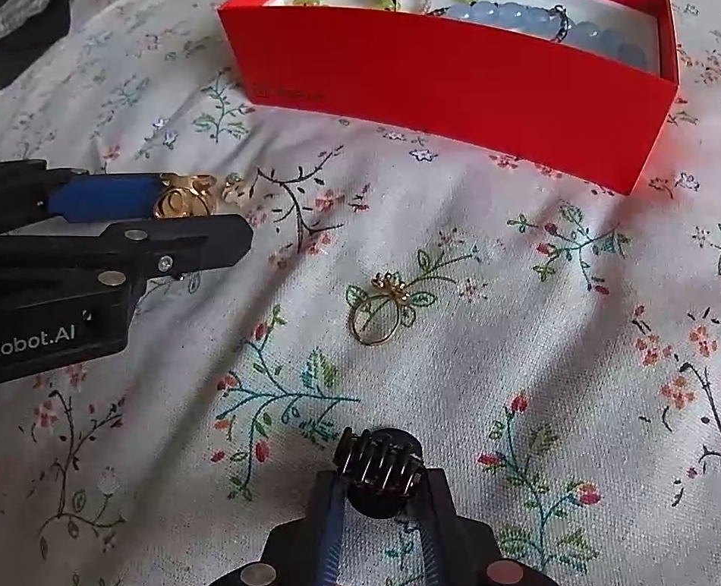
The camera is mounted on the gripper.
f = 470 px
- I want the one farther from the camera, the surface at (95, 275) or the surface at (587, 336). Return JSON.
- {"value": "surface at (587, 336)"}
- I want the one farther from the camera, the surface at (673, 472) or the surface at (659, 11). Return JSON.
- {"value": "surface at (659, 11)"}
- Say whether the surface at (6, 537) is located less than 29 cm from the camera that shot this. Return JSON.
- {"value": true}
